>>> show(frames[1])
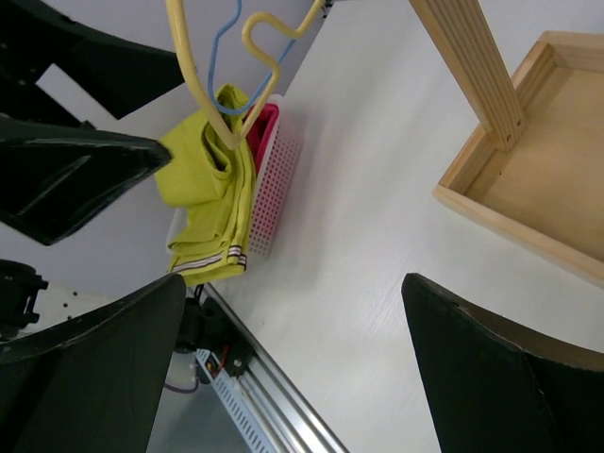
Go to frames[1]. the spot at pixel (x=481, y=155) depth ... 0.469 metres.
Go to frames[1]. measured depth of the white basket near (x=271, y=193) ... 0.694 metres.
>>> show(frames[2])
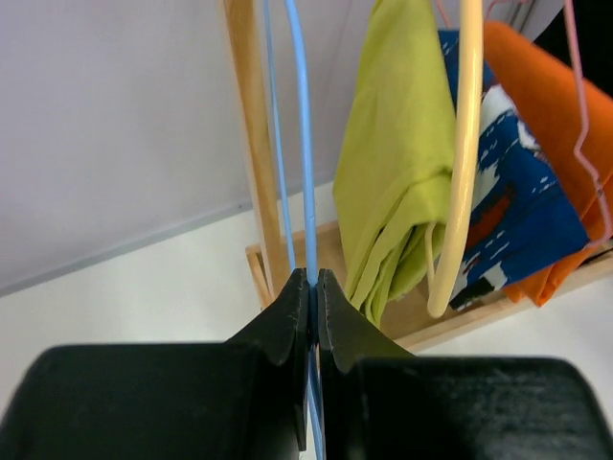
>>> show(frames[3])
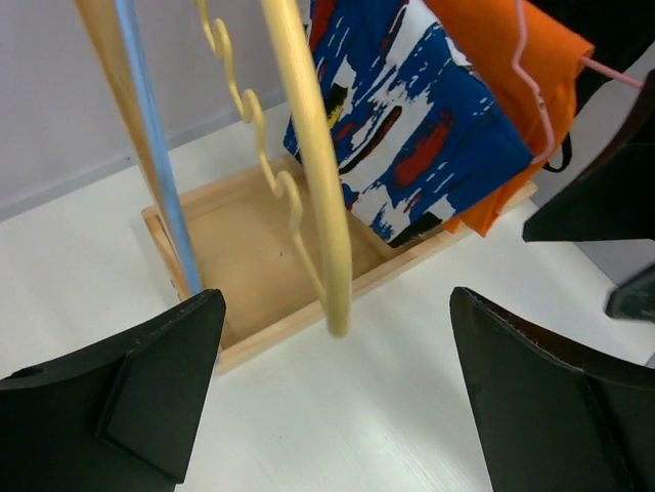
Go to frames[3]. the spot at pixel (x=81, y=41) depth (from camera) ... 0.453 metres.
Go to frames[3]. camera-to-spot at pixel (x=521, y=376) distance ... 0.091 metres.
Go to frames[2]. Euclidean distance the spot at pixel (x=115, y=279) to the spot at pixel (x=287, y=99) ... 0.416 metres.
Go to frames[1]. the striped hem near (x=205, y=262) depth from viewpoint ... 0.616 metres.
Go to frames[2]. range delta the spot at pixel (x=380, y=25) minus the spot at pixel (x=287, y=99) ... -0.253 metres.
